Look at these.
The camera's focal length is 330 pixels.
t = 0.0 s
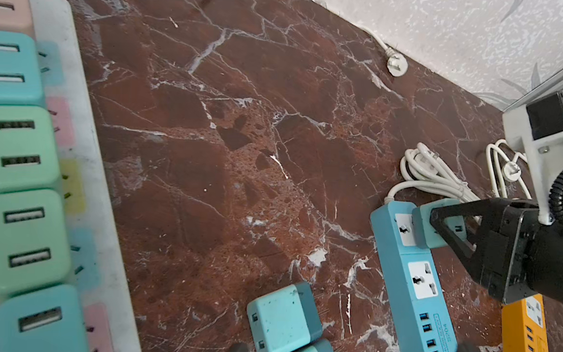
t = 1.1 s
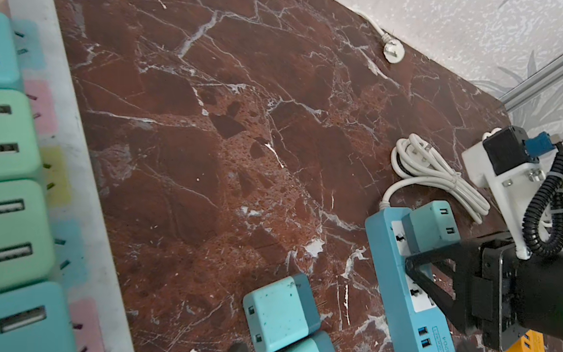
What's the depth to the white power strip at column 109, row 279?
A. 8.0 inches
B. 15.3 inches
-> A
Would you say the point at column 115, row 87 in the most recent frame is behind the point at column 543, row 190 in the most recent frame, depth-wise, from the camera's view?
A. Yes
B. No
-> A
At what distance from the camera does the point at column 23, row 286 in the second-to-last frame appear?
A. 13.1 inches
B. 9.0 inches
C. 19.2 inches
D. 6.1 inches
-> D
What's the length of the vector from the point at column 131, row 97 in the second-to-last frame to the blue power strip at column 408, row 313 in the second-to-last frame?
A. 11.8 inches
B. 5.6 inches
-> A
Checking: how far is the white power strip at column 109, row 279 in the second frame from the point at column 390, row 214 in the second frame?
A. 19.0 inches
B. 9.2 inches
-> B
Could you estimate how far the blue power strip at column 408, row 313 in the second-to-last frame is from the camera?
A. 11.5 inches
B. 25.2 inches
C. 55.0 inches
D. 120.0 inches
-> A
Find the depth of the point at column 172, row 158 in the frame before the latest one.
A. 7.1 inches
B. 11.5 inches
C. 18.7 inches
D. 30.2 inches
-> B
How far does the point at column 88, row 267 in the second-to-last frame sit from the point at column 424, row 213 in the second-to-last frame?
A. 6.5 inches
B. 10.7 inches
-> B
